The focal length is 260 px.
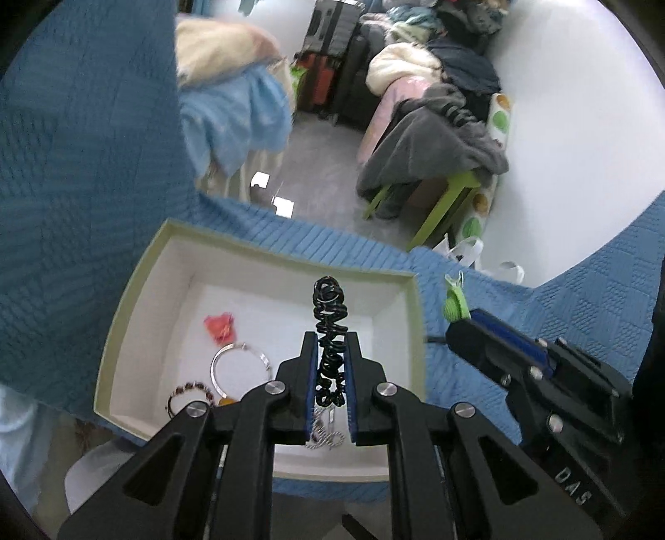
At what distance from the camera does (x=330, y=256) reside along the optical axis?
36.2 centimetres

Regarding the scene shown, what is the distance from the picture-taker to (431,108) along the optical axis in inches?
25.09

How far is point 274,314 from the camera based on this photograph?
0.294 m

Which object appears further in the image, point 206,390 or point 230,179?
point 230,179

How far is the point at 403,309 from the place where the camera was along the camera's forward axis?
0.787 feet

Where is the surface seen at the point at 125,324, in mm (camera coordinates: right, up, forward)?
(-164, -41, 155)

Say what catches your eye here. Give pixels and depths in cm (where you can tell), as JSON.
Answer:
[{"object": "silver bangle", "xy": [239, 366]}, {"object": "beaded bracelet", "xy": [189, 393]}, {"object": "open white box", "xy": [125, 312], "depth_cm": 15.5}, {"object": "black spiral hair tie", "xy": [331, 332]}, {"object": "silver chain", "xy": [326, 438]}, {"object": "blue quilted bedspread", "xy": [561, 316]}]

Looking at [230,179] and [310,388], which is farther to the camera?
[230,179]

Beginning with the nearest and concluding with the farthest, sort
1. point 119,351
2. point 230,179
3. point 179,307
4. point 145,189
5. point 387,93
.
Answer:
point 119,351 → point 145,189 → point 179,307 → point 230,179 → point 387,93

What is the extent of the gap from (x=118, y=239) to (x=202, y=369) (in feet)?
0.543

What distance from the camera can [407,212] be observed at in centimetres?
113.7

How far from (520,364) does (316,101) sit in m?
1.726

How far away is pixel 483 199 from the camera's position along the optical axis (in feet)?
2.627

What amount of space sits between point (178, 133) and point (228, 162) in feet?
0.677

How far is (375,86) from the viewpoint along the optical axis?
97.3 cm

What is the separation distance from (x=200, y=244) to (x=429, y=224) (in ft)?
2.551

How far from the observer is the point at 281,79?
55.2 centimetres

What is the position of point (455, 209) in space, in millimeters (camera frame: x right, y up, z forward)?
(516, 261, 928)
